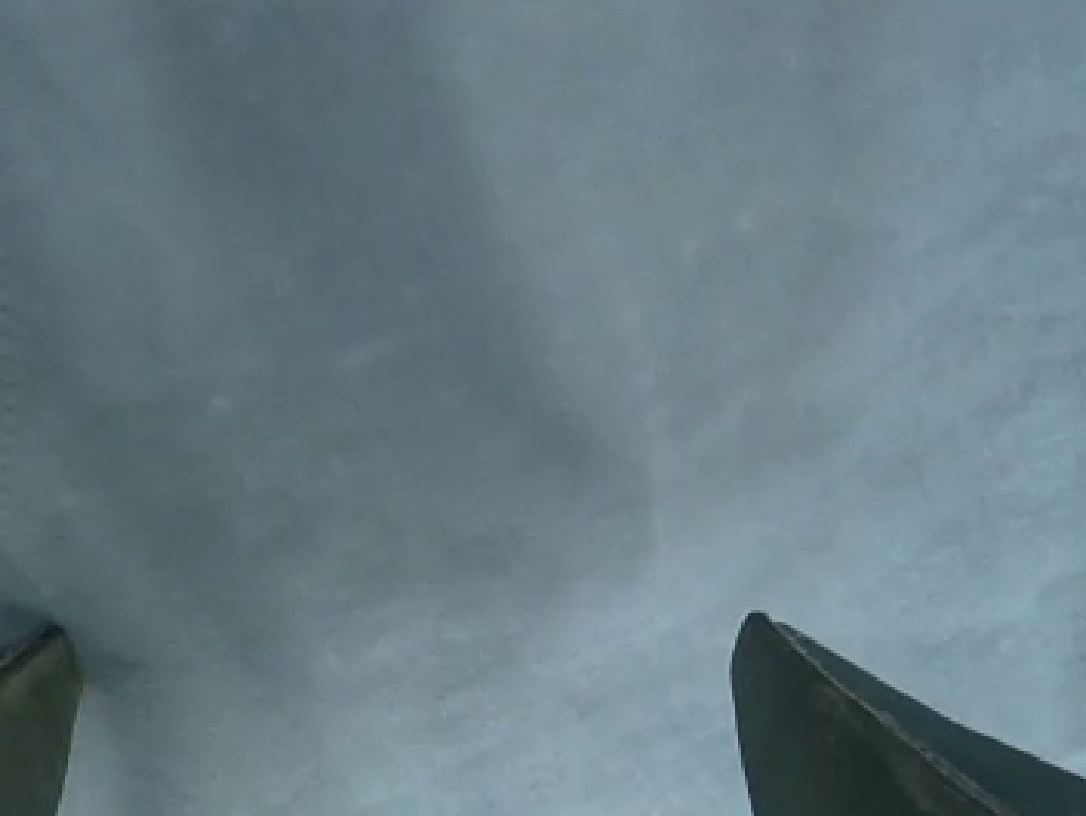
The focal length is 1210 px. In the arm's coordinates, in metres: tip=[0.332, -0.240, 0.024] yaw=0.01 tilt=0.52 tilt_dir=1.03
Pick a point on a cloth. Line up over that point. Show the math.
Cloth: pixel (373, 241)
Going straight down, the gripper lands at: (364, 601)
Error right in the picture ≈ 0.001 m
Error up in the picture ≈ 0.048 m
Picture right, in the arm's axes = (cos(yaw), sin(yaw)) = (cos(0.01), sin(0.01)) = (1.000, 0.010)
Picture up, in the arm's axes = (-sin(yaw), cos(yaw)) = (-0.010, 1.000)
Move = error right × picture right + error up × picture up = 0.001 × (1.000, 0.010) + 0.048 × (-0.010, 1.000) = (0.001, 0.048) m
Target = tip + move = (0.332, -0.240) + (0.001, 0.048) = (0.333, -0.192) m
Length of the move = √(0.001² + 0.048²) = 0.048 m
Lined up before moving (within 0.02 m)? 0.048 ≥ 0.02, so no
